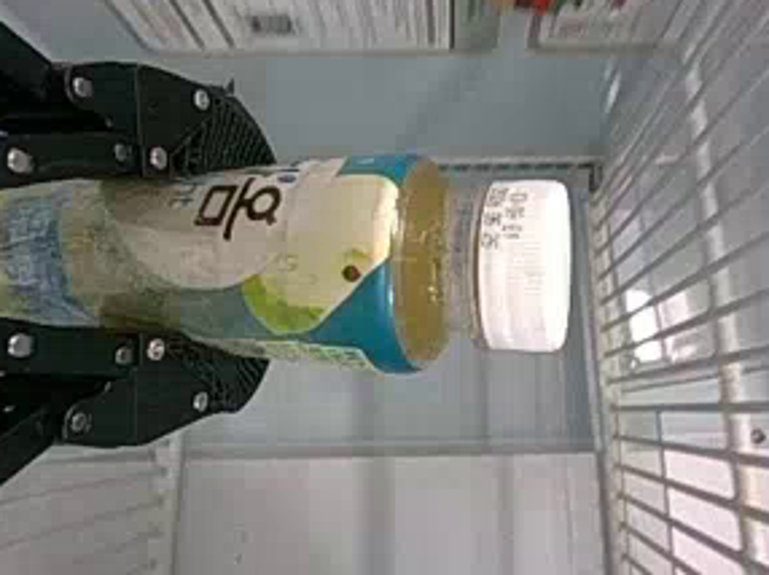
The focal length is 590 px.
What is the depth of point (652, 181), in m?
0.294
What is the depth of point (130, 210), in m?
0.152
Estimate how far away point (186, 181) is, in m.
0.154
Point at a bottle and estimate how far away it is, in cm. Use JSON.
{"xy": [340, 259], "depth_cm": 13.4}
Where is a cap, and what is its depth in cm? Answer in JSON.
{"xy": [525, 213], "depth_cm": 13.5}
